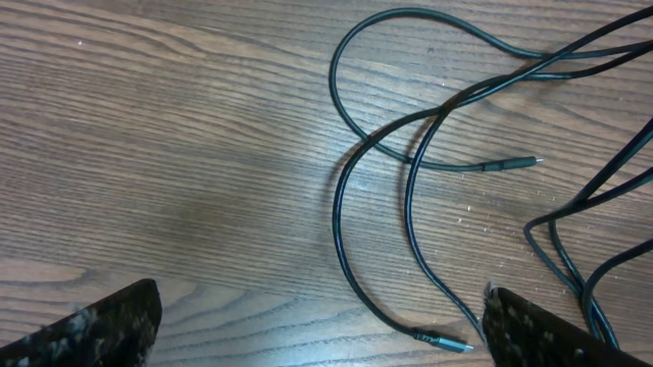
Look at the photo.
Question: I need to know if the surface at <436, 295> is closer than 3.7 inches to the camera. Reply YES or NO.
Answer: NO

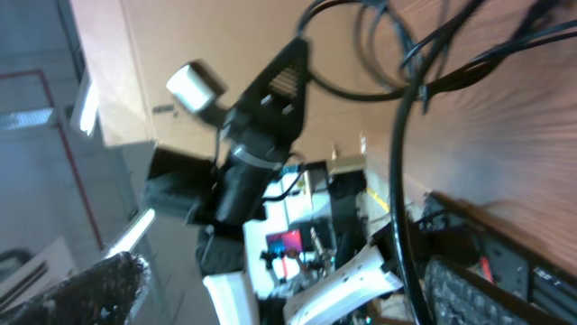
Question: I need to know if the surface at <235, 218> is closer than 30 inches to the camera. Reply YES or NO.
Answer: YES

